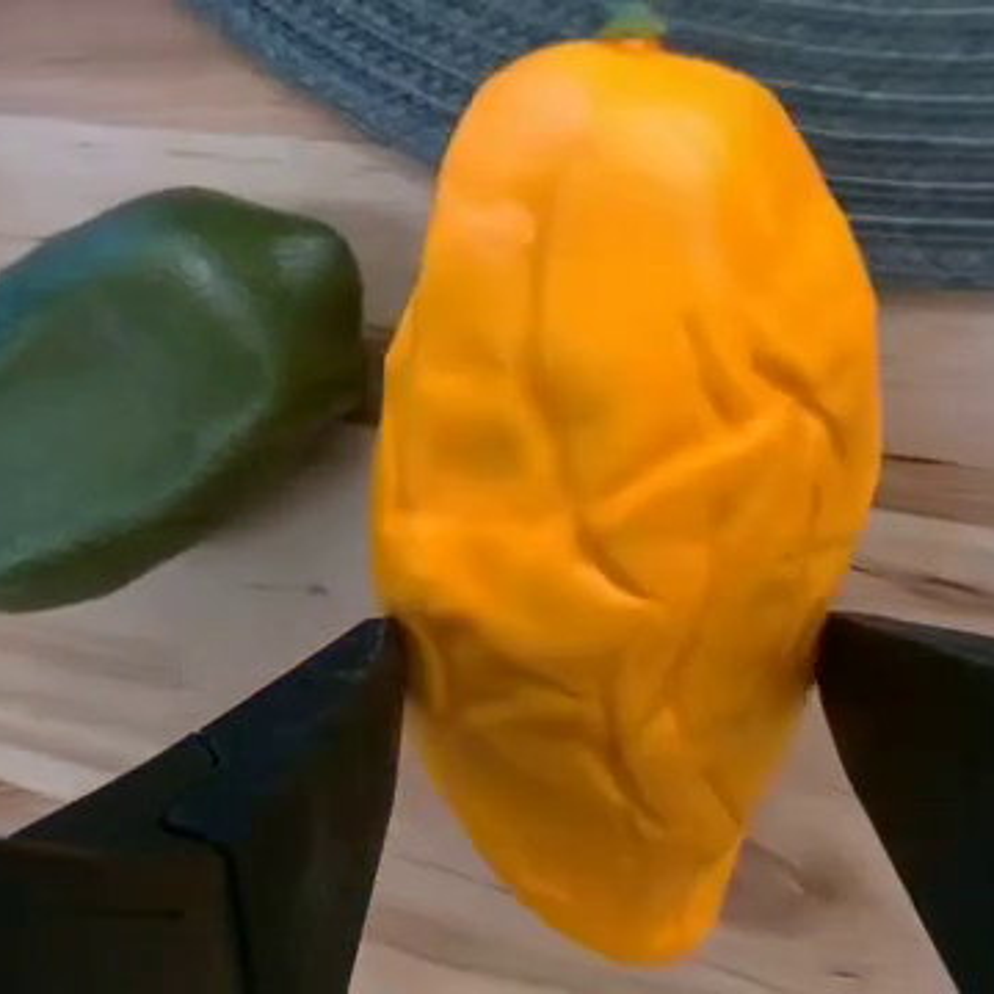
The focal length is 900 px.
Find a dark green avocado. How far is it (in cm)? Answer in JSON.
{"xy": [139, 374], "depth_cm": 11.3}
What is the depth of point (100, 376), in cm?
11.3
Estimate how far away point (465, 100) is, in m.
0.133
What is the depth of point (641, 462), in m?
0.090
